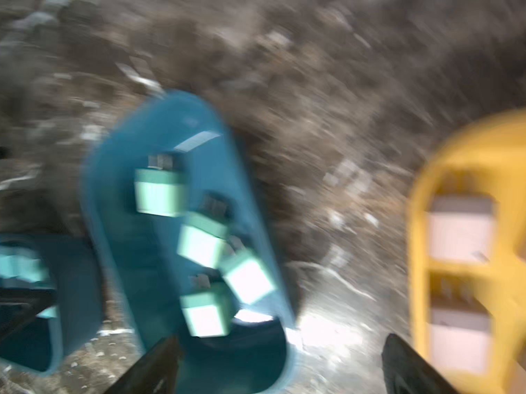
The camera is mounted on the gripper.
Hey, how wide's the mint green plug at x=208, y=311? A rough figure will do. Use a full sentence.
Answer:
A gripper closing on the mint green plug at x=208, y=311 needs an opening of about 5 cm.
Tell me the distance from the viewpoint to the mint green plug at x=208, y=311. A rough figure will do. Use a full sentence.
Answer:
Seen from the camera, the mint green plug at x=208, y=311 lies at a depth of 24 cm.
Could you work out the distance between the pinkish beige plug at x=460, y=224 and the mint green plug at x=208, y=311? A rough figure will do. Use a full sentence.
Answer:
Measured point to point, the pinkish beige plug at x=460, y=224 and the mint green plug at x=208, y=311 are 23 cm apart.
